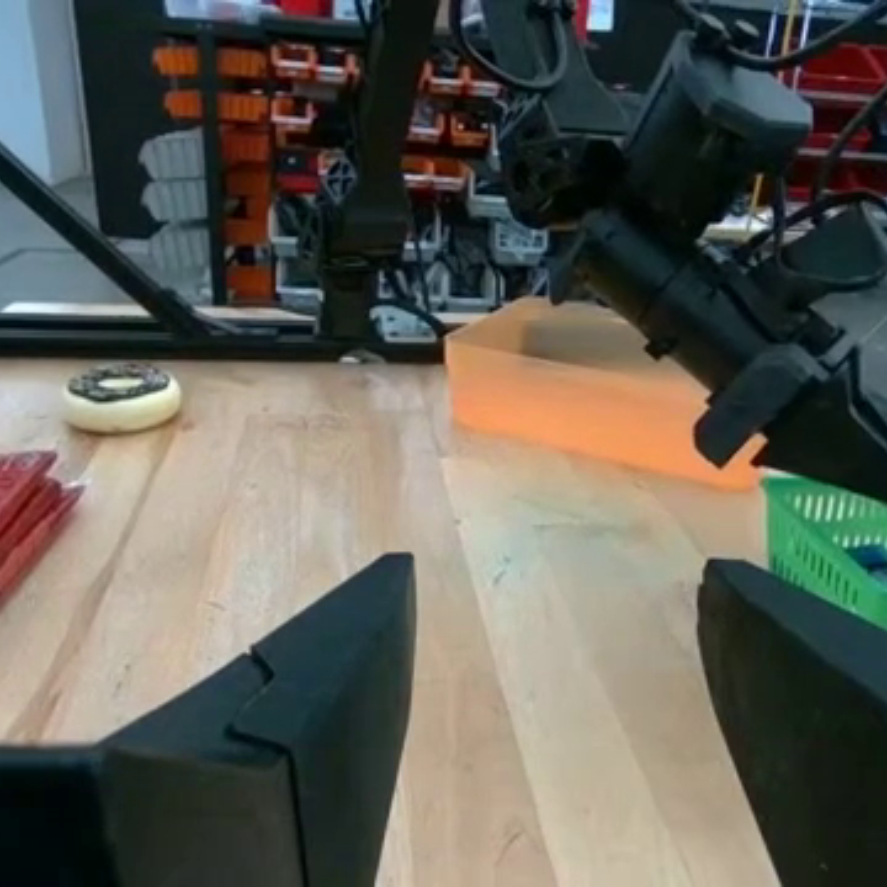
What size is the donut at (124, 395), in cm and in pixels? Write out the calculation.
True size ~ 8.1 cm
Edges: (65, 397), (181, 397)
Apparent size = 181 - 65 = 116 px
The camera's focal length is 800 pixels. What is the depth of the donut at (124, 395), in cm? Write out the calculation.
Depth = focal length * true size / apparent size = 800 * 8.1 / 116 = 55.9 cm
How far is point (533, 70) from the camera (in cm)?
44.5
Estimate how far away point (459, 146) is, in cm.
235.5
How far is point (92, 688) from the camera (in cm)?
34.2
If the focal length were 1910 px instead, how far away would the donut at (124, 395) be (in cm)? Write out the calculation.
Depth = focal length * true size / apparent size = 1910 * 8.1 / 116 = 133.4 cm
